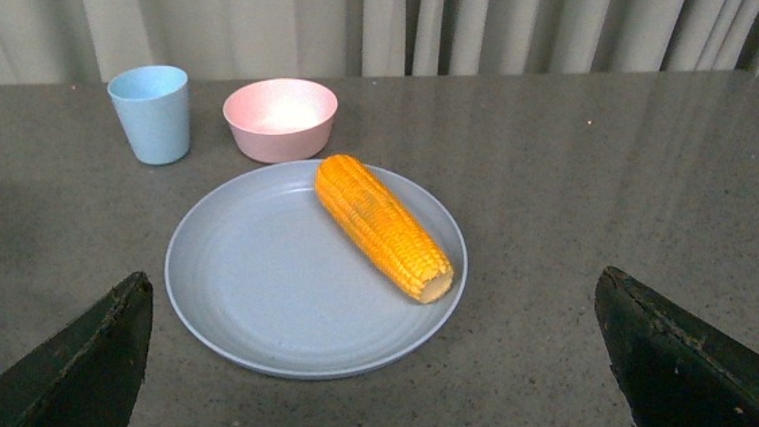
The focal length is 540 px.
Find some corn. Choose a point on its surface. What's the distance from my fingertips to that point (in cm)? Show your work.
Where the fingertips would meet: pixel (369, 284), depth ~ 10.0 cm
Corn: pixel (380, 225), depth ~ 40.6 cm
Ahead = object depth - fingertip depth = 40.6 - 10.0 = 30.6 cm
Right of the fingertips ~ 3.2 cm
Down from the fingertips ~ 2.4 cm
Distance = sqrt(ahead**2 + right**2 + down**2) = sqrt(30.6**2 + 3.2**2 + 2.4**2) = 30.9 cm
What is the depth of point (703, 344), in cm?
7.6
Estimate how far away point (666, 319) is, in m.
0.08
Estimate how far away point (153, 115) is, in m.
0.52
